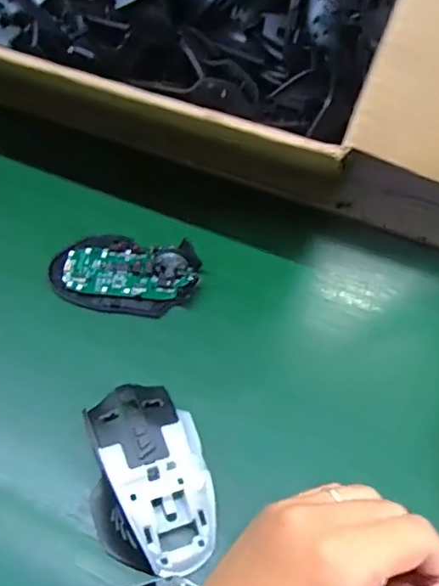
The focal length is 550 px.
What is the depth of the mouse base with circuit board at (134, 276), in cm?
42.7
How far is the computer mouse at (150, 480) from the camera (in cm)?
32.7
